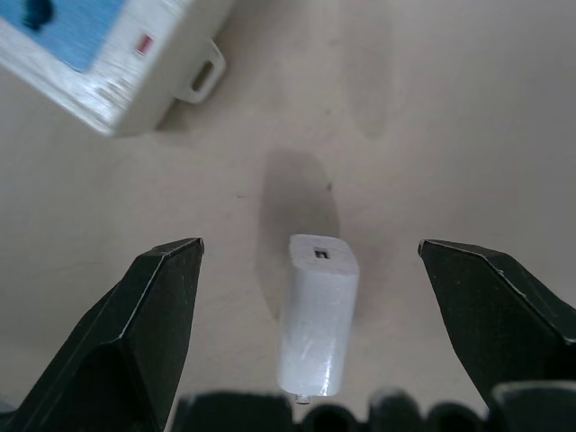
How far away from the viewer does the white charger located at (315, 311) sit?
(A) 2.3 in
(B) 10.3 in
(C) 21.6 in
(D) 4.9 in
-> (D)
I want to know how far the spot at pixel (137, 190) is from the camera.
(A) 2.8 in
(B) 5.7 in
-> (B)
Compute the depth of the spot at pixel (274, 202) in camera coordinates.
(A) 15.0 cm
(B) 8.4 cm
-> (A)
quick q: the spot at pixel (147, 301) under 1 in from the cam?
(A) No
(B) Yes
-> (A)
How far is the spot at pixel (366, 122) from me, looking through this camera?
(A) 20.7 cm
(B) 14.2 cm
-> (B)
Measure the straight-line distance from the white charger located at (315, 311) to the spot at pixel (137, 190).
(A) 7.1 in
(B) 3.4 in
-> (B)
